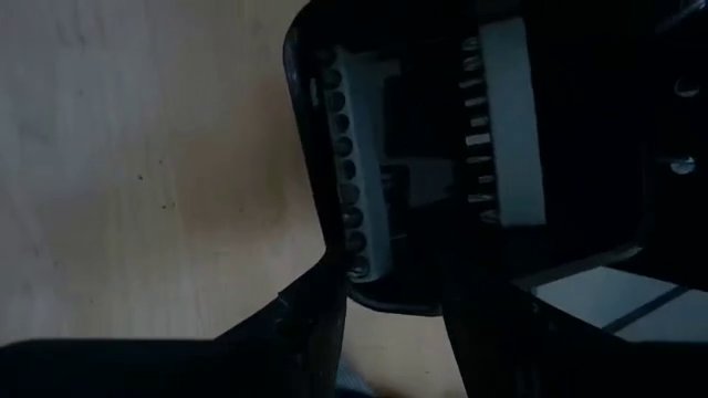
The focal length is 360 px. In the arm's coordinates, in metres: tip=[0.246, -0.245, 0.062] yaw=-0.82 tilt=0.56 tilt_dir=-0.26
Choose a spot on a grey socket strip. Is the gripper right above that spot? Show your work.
Grey socket strip: pixel (360, 249)
Where the gripper would land: (382, 259)
Error right in the picture ≈ -0.007 m
Error up in the picture ≈ 0.004 m
Picture right, in the arm's axes = (cos(yaw), sin(yaw)) = (cos(-0.82), sin(-0.82)) = (0.682, -0.731)
Picture up, in the arm's axes = (-sin(yaw), cos(yaw)) = (0.731, 0.682)
Move = error right × picture right + error up × picture up = -0.007 × (0.682, -0.731) + 0.004 × (0.731, 0.682) = (-0.002, 0.008) m
Goal = tip + move = (0.246, -0.245) + (-0.002, 0.008) = (0.244, -0.237) m
Distance to move = √((-0.002)² + 0.008²) = 0.008 m
Lined up (within 0.02 m)? 0.008 < 0.02, so yes
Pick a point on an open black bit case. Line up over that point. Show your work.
Open black bit case: pixel (443, 166)
Where the gripper would land: (382, 259)
Error right in the picture ≈ 0.036 m
Error up in the picture ≈ 0.030 m
Picture right, in the arm's axes = (cos(yaw), sin(yaw)) = (cos(-0.82), sin(-0.82)) = (0.682, -0.731)
Picture up, in the arm's axes = (-sin(yaw), cos(yaw)) = (0.731, 0.682)
Move = error right × picture right + error up × picture up = 0.036 × (0.682, -0.731) + 0.030 × (0.731, 0.682) = (0.046, -0.006) m
Goal = tip + move = (0.246, -0.245) + (0.046, -0.006) = (0.292, -0.251) m
Distance to move = √(0.046² + (-0.006)²) = 0.046 m
Lined up before moving (within 0.02 m)? 0.046 ≥ 0.02, so no
